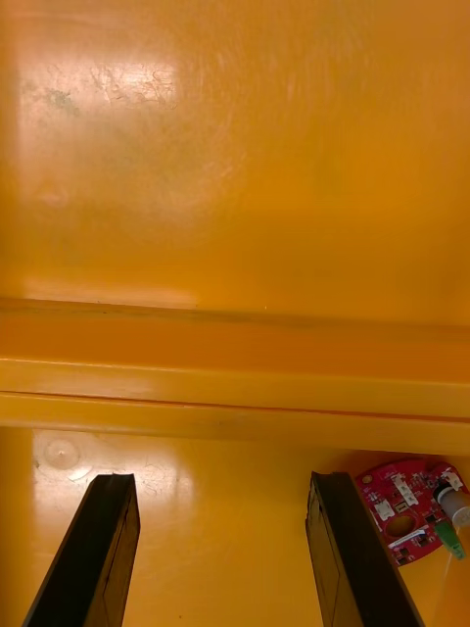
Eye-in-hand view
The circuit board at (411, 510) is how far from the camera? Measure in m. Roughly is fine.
approximately 0.23 metres

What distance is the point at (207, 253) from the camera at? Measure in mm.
approximately 201 millimetres

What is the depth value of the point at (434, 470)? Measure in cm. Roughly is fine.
approximately 22 centimetres

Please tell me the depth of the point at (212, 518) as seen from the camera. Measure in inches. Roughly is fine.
approximately 10 inches

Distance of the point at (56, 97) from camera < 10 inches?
yep

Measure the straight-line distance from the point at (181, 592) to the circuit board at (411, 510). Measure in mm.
approximately 162 millimetres

